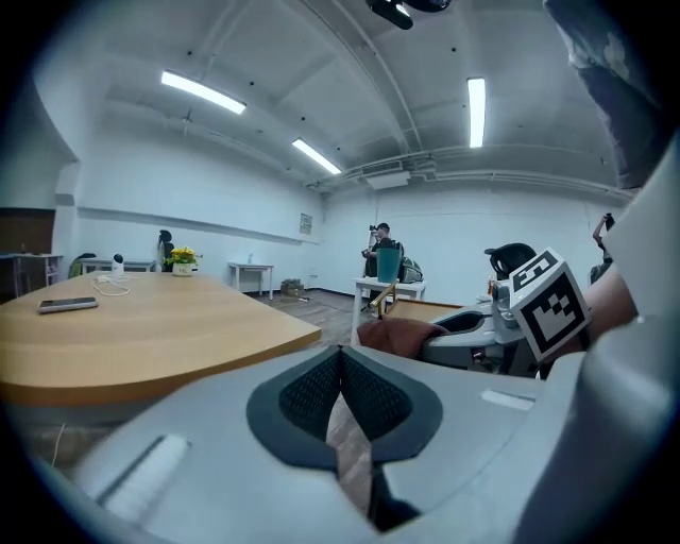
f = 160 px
Give the depth of the surface at column 303, row 129 relative to the camera. (in m) Digits only.
2.30
checking depth order, the surface at column 360, row 269 or the surface at column 385, row 177 nearer the camera?
surface at column 385, row 177
Camera-to-surface at column 219, row 274 range (m)? Digits only.
2.74
nearer the camera? the surface at column 351, row 131 or the surface at column 299, row 213
surface at column 351, row 131
How far away does the surface at column 339, row 217 sit from the point where this was shot (m)? Digits only.
4.46
